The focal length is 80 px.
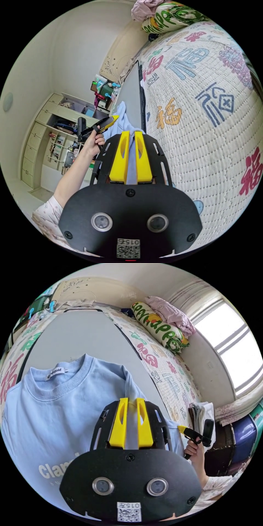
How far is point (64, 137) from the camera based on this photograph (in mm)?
3559

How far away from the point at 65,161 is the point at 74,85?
4.112 m

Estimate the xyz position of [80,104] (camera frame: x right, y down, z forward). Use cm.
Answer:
(-313.9, -193.7, 416.3)

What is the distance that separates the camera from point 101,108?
11.440 feet

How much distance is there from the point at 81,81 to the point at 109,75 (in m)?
1.534

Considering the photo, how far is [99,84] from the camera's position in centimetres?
283.6

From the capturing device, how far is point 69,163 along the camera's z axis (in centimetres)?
328.4

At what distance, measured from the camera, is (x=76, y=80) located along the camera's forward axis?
2.712 meters

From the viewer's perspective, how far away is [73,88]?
3.015 meters

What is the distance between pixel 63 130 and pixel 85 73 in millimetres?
3032

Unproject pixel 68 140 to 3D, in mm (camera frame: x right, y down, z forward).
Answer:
(-3691, 314, 3811)

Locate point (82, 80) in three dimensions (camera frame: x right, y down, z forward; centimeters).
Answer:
(-232.9, -265.9, 280.1)

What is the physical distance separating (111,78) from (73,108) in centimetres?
302.7

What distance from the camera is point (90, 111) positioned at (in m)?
4.411

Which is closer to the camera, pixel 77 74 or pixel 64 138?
pixel 77 74

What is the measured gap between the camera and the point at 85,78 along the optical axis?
272.0cm

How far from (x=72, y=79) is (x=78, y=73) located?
1.805 ft

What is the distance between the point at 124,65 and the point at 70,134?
406.0cm

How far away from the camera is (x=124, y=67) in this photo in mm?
2361
